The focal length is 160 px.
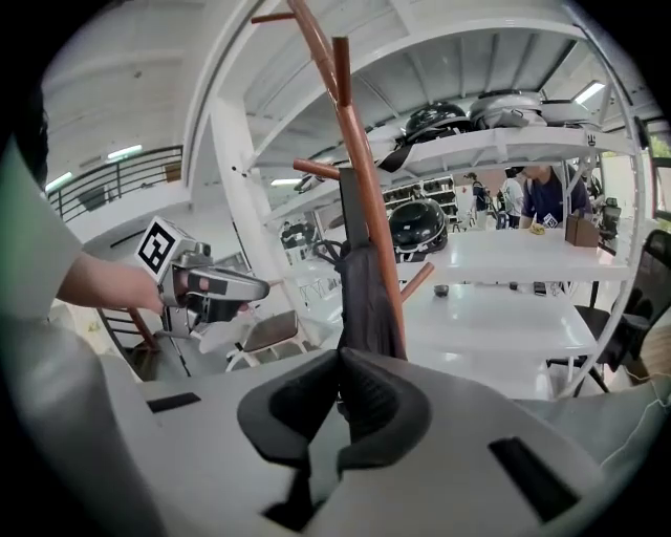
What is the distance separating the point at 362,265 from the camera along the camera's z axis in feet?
0.537

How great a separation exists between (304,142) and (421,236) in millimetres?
1015

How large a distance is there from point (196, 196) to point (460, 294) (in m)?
4.618

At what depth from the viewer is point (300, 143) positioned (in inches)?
36.62

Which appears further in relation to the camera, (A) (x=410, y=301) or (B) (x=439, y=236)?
(A) (x=410, y=301)

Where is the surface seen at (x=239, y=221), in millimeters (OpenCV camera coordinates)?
(-825, -422, 1195)

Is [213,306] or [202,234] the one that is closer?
[213,306]

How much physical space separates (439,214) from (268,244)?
4.126 ft

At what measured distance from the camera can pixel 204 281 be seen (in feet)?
0.560

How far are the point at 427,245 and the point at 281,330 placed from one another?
3.581 feet

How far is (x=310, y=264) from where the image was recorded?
122.4cm

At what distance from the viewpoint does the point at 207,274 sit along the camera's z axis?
0.565 ft

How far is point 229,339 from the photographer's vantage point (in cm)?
127.7

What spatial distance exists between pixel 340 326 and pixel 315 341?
56.1cm

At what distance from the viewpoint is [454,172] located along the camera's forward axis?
0.786m

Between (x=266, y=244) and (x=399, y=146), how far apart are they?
3.880 feet

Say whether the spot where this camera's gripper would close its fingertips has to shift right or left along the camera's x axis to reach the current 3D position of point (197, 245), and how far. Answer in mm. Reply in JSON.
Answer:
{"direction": "left", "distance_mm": 214}

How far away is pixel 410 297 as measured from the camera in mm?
1155

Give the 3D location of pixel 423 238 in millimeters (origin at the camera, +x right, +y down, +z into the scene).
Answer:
(391, -149, 661)

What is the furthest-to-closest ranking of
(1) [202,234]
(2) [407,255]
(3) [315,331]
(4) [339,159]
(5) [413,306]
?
(1) [202,234]
(3) [315,331]
(5) [413,306]
(4) [339,159]
(2) [407,255]

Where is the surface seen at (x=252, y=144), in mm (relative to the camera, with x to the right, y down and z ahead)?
(-747, -1125, 1082)

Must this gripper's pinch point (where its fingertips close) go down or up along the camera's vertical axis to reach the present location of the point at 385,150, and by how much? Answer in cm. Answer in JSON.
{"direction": "up", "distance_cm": 45.3}

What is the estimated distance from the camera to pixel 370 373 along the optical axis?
0.081 meters

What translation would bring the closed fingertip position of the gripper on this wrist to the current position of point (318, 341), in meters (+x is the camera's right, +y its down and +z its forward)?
(-0.182, 0.665, 1.437)

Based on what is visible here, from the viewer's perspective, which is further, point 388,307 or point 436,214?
point 436,214

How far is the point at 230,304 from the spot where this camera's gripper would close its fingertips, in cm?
18.7

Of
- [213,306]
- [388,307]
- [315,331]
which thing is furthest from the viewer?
[315,331]
